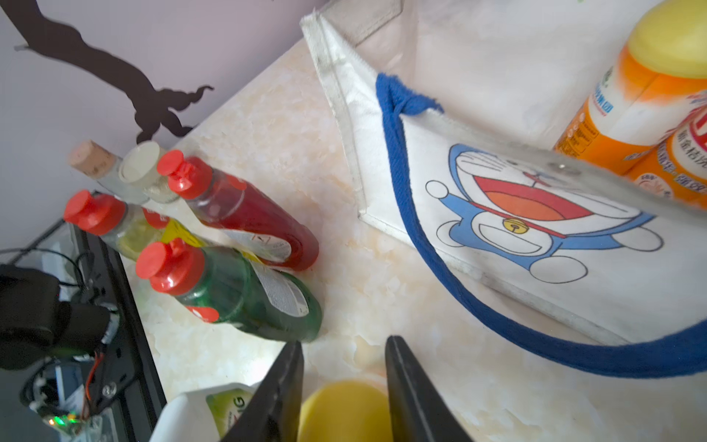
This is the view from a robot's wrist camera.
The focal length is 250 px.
Question: Which is further off, the spot at pixel x=496, y=82 or the spot at pixel x=285, y=85?
Answer: the spot at pixel x=285, y=85

Question: Depth check: is the spot at pixel x=189, y=324 in front of the spot at pixel x=186, y=297 from the camera's point of view?
Answer: no

Question: Compare the spot at pixel x=161, y=204 with the spot at pixel x=197, y=378: which one is closer to the camera?
Answer: the spot at pixel x=197, y=378

Question: what depth is the spot at pixel x=101, y=407 at
(in centimetres)
Answer: roughly 31.0cm

